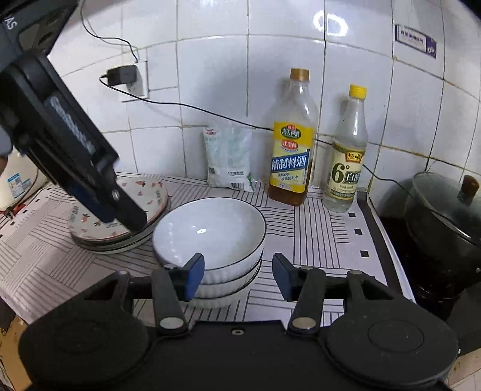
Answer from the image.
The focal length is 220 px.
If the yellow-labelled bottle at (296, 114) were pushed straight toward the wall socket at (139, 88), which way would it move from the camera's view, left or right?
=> Left.
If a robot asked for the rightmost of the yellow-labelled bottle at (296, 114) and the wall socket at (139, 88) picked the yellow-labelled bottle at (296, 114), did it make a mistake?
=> No.
